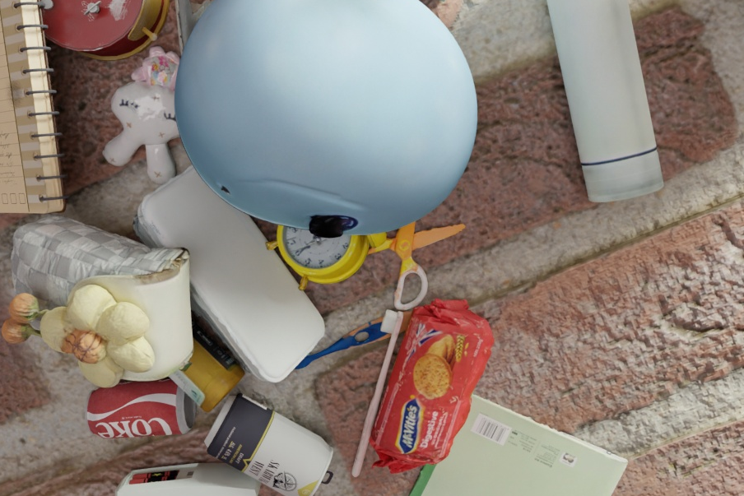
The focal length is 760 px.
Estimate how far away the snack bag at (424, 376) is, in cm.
71.1
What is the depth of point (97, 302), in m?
0.578
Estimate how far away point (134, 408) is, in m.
0.712
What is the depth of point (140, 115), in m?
0.681
